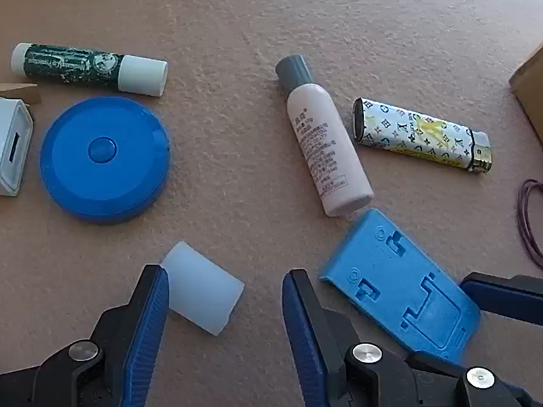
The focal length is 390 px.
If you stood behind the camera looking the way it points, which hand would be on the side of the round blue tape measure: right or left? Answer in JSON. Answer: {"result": "left"}
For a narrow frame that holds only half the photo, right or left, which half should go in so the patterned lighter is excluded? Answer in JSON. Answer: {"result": "left"}
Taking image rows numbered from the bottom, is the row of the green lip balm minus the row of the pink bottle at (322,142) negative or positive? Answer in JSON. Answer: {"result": "positive"}
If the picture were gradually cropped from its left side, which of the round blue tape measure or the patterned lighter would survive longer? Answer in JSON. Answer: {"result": "the patterned lighter"}
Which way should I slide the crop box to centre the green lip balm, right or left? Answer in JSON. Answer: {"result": "left"}
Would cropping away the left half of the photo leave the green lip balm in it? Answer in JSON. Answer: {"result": "no"}
